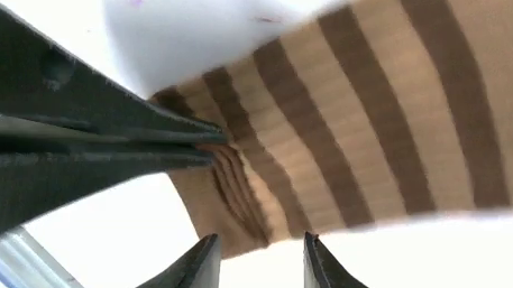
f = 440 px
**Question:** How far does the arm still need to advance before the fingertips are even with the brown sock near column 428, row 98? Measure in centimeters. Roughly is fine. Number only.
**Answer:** 3

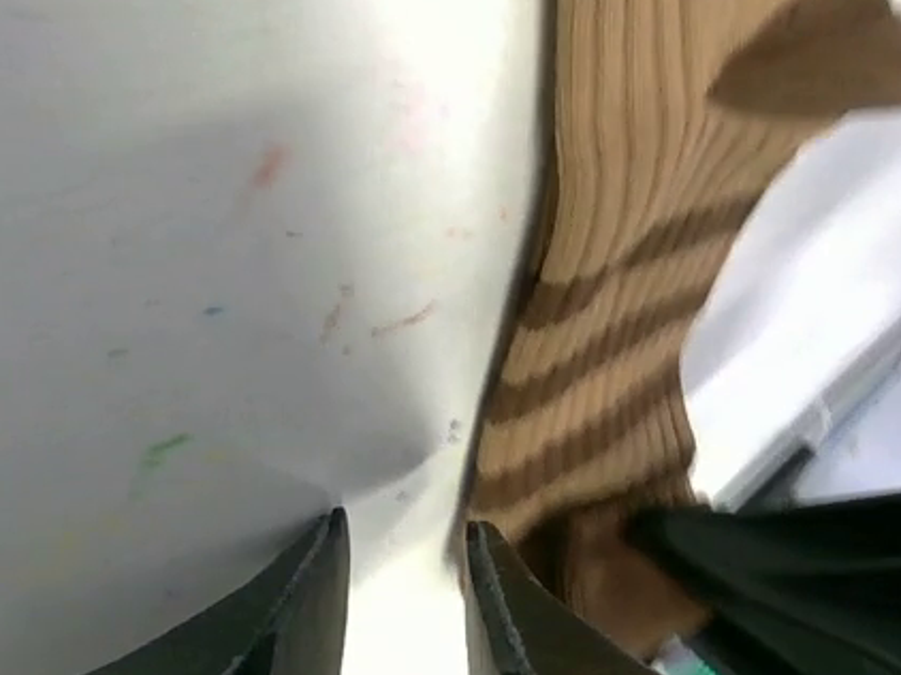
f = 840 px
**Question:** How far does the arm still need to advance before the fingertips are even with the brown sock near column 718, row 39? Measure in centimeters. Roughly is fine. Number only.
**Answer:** 6

